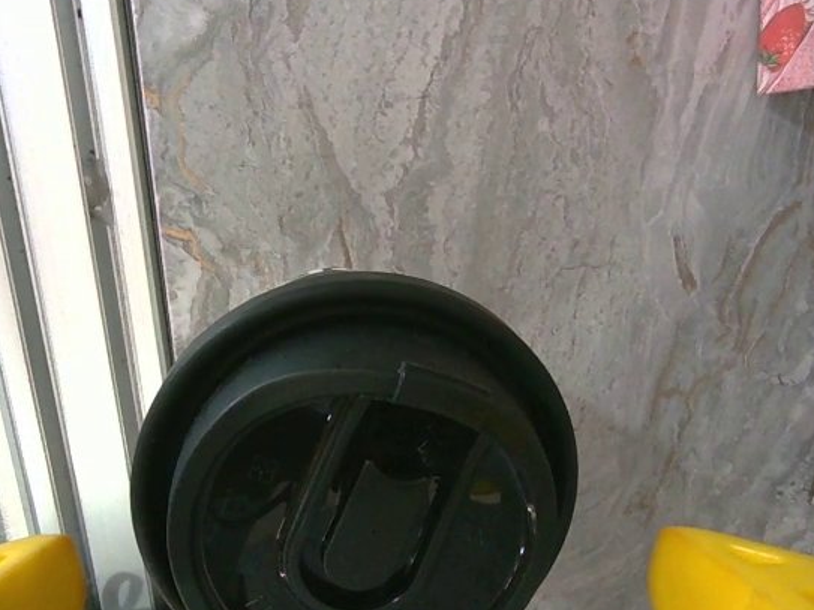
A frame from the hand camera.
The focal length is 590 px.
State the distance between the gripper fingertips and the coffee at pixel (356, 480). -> 0.014 meters.
